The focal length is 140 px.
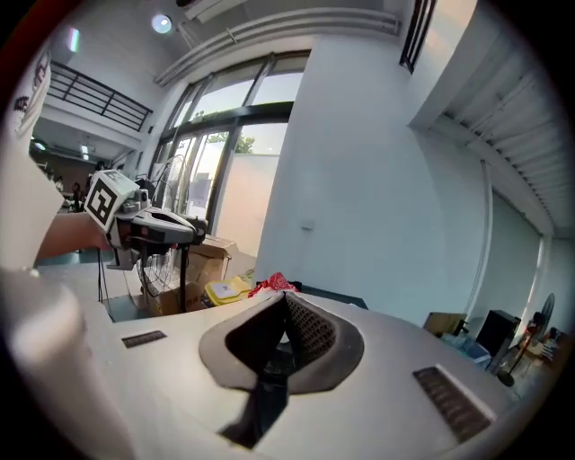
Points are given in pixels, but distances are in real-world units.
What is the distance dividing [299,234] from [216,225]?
4.226 feet

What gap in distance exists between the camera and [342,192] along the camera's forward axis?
1018 mm

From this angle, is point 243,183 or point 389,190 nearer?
point 389,190

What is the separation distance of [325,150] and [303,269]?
3.363 ft

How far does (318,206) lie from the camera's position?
1068 mm

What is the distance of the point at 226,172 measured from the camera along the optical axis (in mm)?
1732

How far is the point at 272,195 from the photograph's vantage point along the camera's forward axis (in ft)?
3.820

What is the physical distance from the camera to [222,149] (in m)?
1.769

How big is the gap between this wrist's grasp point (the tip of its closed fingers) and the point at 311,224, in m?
0.999

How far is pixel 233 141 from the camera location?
1.706 m

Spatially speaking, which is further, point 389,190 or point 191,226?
point 389,190

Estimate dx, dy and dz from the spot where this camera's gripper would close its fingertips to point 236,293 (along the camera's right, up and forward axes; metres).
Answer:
(-0.404, -0.481, 0.903)

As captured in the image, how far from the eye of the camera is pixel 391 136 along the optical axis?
893mm

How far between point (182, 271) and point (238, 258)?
895 mm

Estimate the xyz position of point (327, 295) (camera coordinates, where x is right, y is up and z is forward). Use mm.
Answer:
(237, -396, 735)

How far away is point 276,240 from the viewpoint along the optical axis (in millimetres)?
1148

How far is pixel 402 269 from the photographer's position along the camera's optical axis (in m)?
0.870

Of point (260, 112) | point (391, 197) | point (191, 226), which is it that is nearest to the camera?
point (191, 226)

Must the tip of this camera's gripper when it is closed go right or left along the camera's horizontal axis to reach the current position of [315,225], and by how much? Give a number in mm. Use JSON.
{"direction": "right", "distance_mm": 236}

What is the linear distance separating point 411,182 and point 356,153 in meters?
0.526

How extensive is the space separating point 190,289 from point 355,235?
1518mm

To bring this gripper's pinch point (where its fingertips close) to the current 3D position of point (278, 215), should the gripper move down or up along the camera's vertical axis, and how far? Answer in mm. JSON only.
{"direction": "up", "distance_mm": 162}

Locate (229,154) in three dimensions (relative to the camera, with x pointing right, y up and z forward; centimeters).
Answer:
(-81.7, 104.9, 170.7)

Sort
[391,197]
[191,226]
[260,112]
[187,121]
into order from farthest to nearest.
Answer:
[187,121], [260,112], [391,197], [191,226]

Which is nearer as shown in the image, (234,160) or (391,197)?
(391,197)

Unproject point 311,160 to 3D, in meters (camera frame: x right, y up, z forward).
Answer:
(0.207, 0.580, 1.085)

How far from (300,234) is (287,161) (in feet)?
2.164
